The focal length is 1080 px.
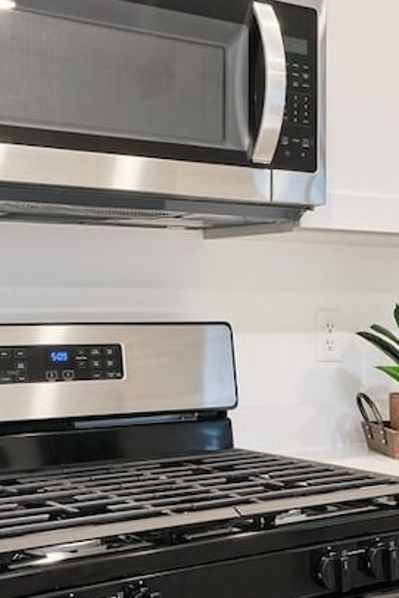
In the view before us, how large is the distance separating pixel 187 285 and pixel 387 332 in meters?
0.49

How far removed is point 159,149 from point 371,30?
2.02ft

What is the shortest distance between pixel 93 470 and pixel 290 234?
59 cm

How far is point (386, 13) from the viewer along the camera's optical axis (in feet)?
6.89

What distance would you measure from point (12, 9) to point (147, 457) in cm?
84

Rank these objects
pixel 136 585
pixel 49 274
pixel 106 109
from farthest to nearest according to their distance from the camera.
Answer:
pixel 49 274, pixel 106 109, pixel 136 585

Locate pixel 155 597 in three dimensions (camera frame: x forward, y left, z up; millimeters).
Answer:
(1356, 53, -367)

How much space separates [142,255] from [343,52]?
1.82 feet

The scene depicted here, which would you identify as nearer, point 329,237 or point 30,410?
point 30,410

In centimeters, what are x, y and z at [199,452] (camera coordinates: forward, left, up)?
(206, 0, -29)

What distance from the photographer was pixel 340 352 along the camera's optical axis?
94.8 inches

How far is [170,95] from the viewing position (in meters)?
1.73

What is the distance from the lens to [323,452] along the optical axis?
2332 mm

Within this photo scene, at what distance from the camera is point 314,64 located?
1.87 meters

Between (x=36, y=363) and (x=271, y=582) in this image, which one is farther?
(x=36, y=363)

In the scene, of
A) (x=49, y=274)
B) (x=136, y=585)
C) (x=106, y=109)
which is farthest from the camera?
(x=49, y=274)

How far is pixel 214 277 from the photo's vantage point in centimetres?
222

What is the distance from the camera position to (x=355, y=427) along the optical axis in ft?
7.96

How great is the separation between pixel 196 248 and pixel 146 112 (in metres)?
0.53

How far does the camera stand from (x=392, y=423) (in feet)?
7.60

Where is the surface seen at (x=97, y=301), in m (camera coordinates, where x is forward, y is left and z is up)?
(2.07, 0.19, 0.00)

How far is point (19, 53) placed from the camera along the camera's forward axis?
62.6 inches
